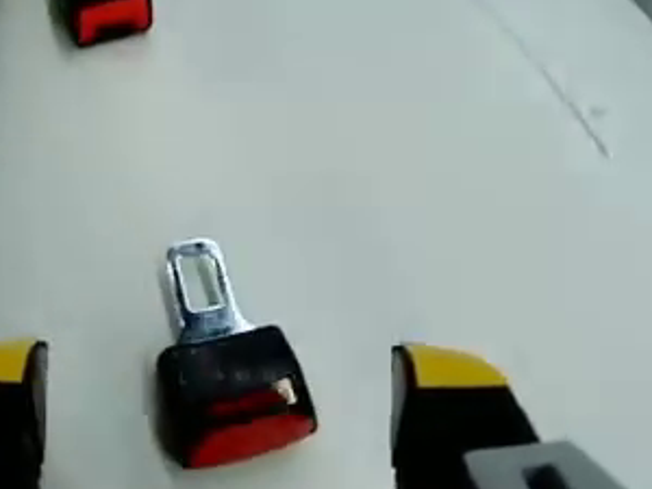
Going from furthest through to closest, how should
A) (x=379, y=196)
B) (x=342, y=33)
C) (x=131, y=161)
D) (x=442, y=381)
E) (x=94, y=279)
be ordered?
(x=342, y=33) > (x=379, y=196) > (x=131, y=161) > (x=94, y=279) > (x=442, y=381)

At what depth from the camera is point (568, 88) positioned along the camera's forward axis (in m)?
0.382

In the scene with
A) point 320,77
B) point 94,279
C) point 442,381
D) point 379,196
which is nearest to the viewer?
point 442,381

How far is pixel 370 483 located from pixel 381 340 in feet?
0.213

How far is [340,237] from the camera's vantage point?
221 millimetres

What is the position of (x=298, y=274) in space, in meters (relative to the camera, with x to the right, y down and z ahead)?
(-0.012, 0.013, 0.205)

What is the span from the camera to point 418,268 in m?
0.230

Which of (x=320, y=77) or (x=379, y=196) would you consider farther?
(x=320, y=77)

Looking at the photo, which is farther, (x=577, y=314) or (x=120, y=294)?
(x=577, y=314)

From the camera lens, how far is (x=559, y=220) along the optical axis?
28.7 centimetres

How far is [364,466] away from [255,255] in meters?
0.105

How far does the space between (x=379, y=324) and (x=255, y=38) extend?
0.612 feet

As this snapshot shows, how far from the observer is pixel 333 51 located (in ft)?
0.927

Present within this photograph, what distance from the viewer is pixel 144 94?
21.7 cm

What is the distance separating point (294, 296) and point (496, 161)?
171 mm

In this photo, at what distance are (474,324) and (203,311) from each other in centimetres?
13.6

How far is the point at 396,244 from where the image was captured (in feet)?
0.758

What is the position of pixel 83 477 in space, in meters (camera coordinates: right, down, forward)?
(-0.080, 0.092, 0.138)

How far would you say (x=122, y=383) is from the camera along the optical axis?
0.159m

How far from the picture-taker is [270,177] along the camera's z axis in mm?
222

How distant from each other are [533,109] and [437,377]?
0.999 feet

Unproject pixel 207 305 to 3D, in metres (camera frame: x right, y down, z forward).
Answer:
(-0.046, 0.025, 0.177)
